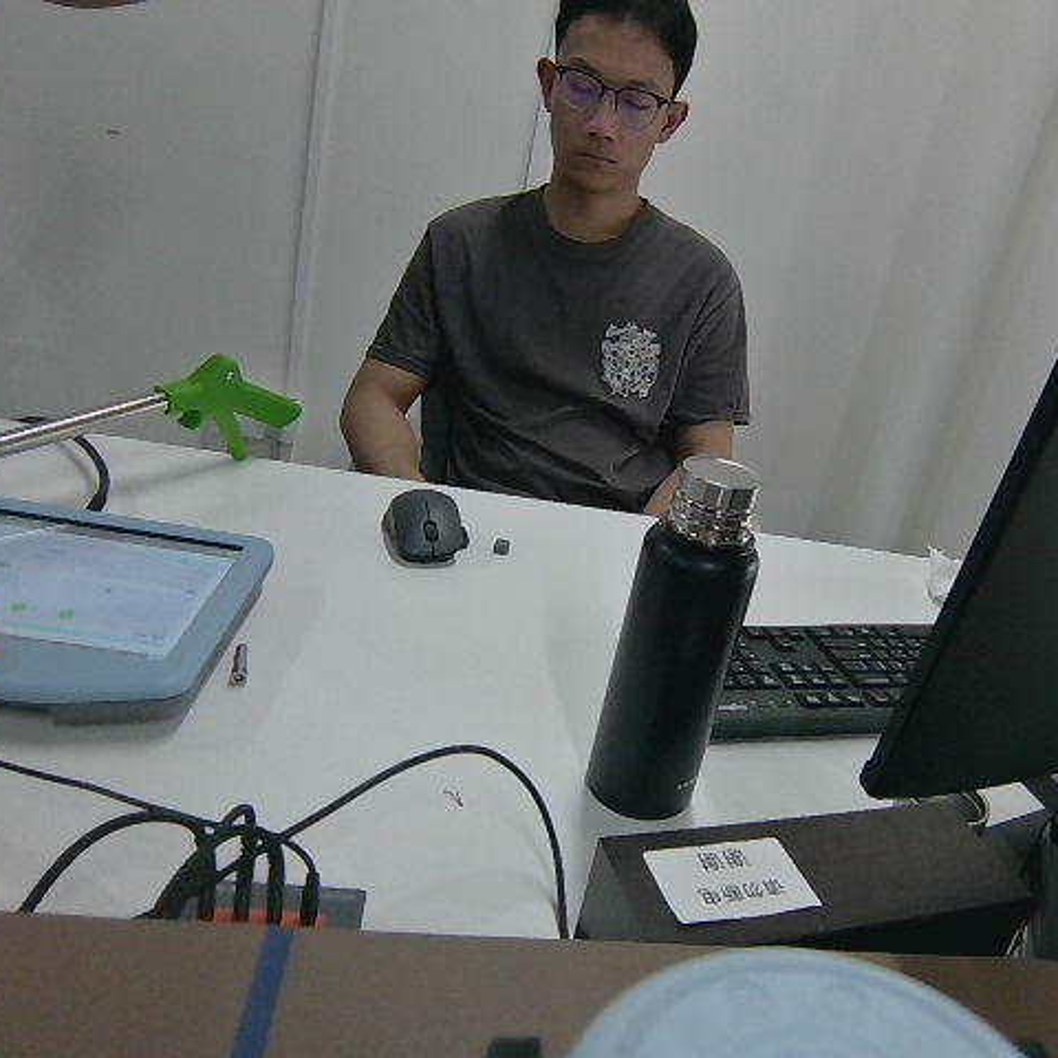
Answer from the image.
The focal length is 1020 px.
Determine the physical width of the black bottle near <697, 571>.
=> Around 65 mm across.
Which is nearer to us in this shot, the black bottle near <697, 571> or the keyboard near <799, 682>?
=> The nearer one is the black bottle.
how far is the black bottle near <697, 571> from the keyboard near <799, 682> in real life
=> Roughly 263 mm in a straight line.
